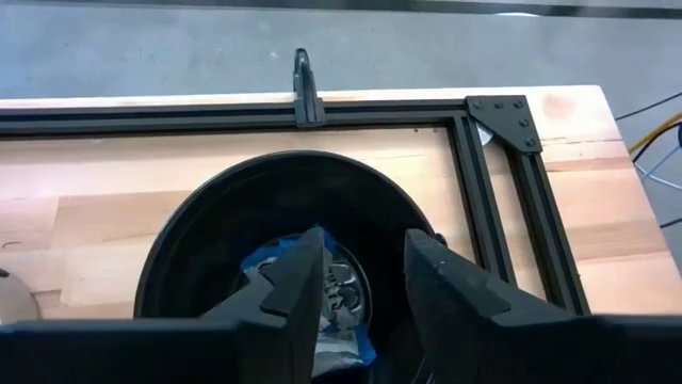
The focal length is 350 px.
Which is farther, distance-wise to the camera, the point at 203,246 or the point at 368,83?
the point at 368,83

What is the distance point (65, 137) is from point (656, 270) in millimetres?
531

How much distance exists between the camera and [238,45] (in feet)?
4.528

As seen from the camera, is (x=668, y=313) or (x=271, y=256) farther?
(x=668, y=313)

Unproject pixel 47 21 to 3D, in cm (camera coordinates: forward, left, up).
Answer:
(134.2, 113.8, 65.4)

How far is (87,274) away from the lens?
26.1 cm

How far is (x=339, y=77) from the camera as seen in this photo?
1.363 meters

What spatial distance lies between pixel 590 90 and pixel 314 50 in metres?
1.189

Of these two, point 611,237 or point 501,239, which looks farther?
point 611,237

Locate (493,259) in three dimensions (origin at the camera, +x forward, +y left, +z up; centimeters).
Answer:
(27.8, -12.5, -5.6)

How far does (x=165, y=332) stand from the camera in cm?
3.5

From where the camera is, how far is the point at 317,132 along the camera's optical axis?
12.63 inches

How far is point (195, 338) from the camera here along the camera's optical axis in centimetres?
3.5

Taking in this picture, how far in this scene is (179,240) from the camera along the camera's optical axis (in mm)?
173

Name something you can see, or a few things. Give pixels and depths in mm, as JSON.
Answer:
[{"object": "blue-and-white candy", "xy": [340, 288], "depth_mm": 253}, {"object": "black cup", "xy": [214, 213], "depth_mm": 191}]

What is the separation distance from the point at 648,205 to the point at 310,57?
1265 mm

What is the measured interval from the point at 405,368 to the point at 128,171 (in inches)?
10.39

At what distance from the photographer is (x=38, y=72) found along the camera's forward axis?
1252 millimetres
